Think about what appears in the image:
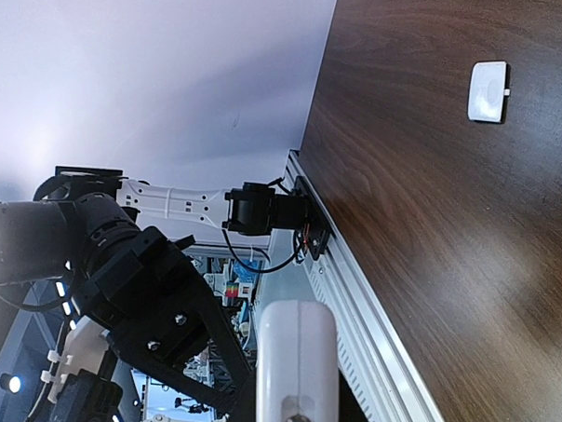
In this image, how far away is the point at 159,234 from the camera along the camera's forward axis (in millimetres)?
158

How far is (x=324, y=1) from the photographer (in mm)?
531

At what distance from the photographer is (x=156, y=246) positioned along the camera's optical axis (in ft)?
0.512

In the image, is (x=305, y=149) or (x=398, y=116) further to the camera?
(x=305, y=149)

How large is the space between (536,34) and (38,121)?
0.887m

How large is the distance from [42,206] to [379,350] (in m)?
0.352

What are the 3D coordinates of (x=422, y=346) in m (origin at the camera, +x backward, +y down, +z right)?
(-0.256, 0.126, 0.132)

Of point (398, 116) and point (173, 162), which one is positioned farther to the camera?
point (173, 162)

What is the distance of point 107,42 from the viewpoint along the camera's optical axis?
0.522 metres

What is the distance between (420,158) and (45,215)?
32.4cm

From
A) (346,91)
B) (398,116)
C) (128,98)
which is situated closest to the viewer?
(398,116)

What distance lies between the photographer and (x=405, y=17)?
12.12 inches

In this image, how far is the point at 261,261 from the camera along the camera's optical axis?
0.877 m

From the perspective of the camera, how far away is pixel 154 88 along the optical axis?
59.7cm

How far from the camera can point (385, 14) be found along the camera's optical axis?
1.150 feet

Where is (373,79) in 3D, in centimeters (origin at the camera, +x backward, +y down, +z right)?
(-38.5, -17.6, 12.3)

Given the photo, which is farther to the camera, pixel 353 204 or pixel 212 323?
pixel 353 204

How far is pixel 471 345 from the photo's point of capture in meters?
0.200

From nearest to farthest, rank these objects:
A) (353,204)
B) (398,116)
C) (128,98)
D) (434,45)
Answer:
(434,45), (398,116), (353,204), (128,98)

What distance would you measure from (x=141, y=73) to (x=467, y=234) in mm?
642

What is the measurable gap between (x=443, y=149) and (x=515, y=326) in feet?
0.539

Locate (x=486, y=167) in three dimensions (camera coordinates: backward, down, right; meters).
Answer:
(-0.206, -0.034, 0.158)

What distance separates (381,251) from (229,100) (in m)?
0.459
